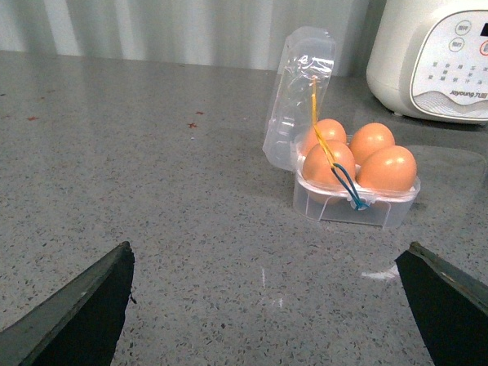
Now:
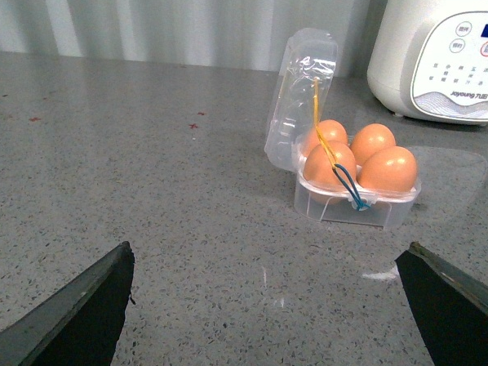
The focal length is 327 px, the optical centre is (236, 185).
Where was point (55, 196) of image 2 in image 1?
[53, 196]
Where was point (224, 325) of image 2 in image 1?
[222, 326]
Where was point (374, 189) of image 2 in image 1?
[373, 188]
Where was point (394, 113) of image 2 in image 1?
[393, 112]
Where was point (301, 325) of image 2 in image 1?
[300, 325]
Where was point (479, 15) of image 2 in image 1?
[478, 13]
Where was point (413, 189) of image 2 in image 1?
[412, 188]
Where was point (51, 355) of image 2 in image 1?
on the gripper
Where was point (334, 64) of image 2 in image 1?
[332, 63]
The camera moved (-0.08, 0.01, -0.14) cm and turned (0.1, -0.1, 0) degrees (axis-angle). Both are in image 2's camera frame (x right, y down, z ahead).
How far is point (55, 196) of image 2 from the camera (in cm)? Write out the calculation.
Match in image 1: (53, 196)
Lens distortion: small
With the camera's turn undone = (53, 196) rotated by (-0.1, 0.1, 0) degrees = (54, 197)
Shift in x = 54 − 55 = -1 px, too small to triangulate
Depth ≈ 28.3 cm
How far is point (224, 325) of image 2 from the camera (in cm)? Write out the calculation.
Match in image 1: (222, 326)
Lens distortion: small
With the camera's turn undone = (222, 326) rotated by (-0.1, 0.1, 0) degrees = (223, 327)
Shift in y = 327 − 325 = 2 px, too small to triangulate
Depth ≈ 18.7 cm
